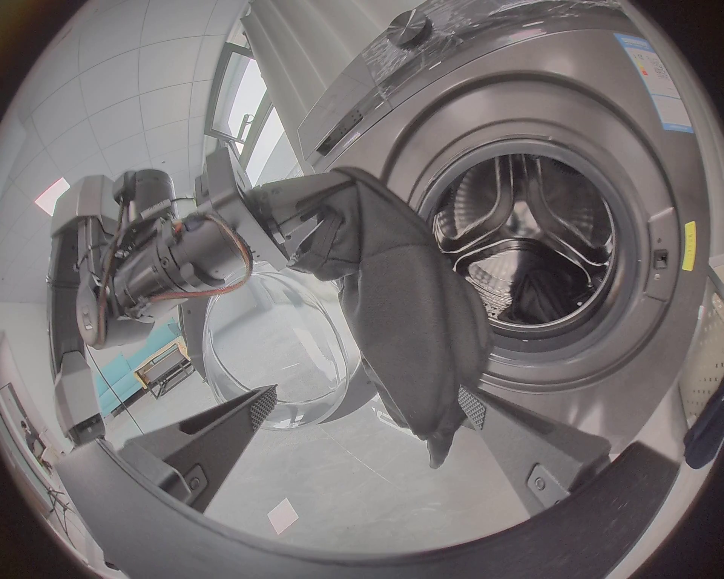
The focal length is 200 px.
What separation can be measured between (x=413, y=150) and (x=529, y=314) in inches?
15.47

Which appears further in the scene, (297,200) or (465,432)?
(465,432)

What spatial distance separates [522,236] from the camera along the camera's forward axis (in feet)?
1.28

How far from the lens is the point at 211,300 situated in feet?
0.94

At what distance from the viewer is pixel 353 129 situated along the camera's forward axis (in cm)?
24.8

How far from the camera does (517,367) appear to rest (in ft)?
0.85

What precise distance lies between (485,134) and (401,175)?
12.6cm

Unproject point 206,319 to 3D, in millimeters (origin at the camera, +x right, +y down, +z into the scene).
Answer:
(-278, 55, 286)

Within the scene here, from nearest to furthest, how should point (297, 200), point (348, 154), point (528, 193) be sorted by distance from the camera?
point (297, 200), point (348, 154), point (528, 193)

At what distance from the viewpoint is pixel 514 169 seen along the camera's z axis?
32.9 cm

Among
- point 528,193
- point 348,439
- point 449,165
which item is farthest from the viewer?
point 348,439

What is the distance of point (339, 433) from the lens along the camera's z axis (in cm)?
58.4

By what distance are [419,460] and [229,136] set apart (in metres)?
3.47

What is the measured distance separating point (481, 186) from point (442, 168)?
0.992ft

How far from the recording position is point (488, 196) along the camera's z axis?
15.99 inches

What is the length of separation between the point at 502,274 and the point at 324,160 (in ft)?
1.70

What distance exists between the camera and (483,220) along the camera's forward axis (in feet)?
1.46

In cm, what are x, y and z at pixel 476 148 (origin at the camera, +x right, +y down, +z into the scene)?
(12.6, -15.7, 17.1)

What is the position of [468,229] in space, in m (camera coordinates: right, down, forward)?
(0.292, -0.165, 0.490)

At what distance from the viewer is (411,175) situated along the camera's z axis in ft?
0.81

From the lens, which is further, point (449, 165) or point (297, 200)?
point (449, 165)

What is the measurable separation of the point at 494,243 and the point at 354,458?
737mm

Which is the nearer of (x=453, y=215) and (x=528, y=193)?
(x=528, y=193)
